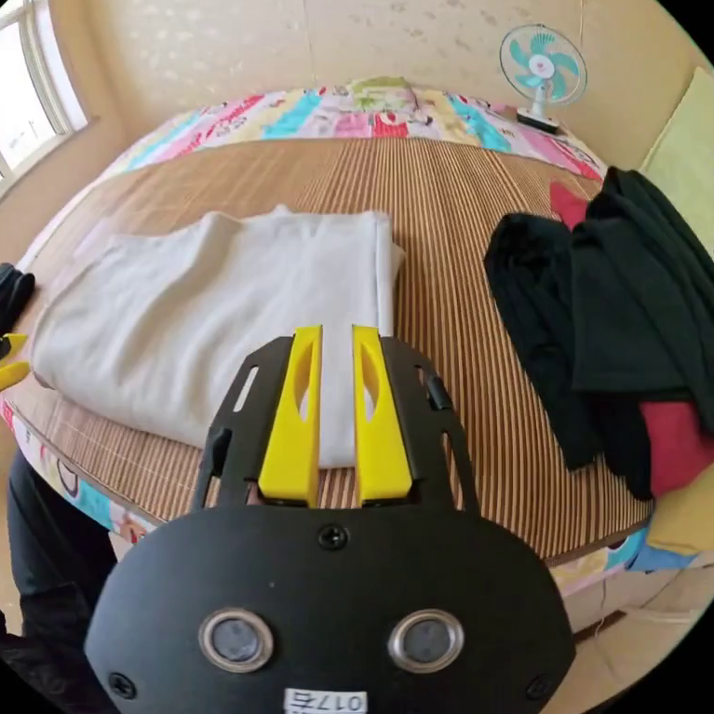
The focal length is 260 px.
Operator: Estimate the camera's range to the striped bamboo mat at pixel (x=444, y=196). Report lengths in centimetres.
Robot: 39.0 centimetres
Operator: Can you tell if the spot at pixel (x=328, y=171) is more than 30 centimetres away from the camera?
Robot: yes
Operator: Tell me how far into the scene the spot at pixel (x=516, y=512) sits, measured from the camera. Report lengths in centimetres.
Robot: 19.9 centimetres
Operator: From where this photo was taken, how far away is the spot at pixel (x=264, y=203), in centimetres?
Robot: 38.3 centimetres
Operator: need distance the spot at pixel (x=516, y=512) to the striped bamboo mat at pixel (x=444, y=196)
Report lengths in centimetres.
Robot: 46.4 centimetres
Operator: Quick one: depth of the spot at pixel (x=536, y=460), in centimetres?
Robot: 21.9 centimetres
